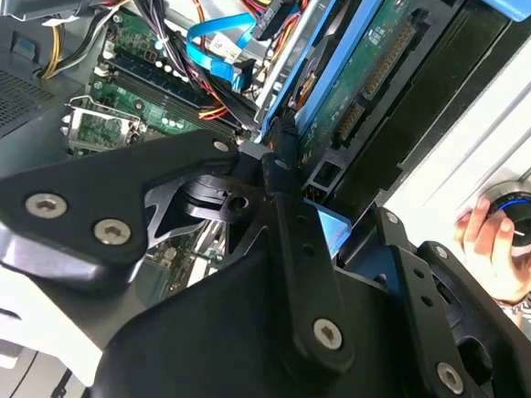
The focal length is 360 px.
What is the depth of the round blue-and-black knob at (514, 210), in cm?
41.8
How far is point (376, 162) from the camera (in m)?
0.114
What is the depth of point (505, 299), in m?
0.456
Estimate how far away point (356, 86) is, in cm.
10.9
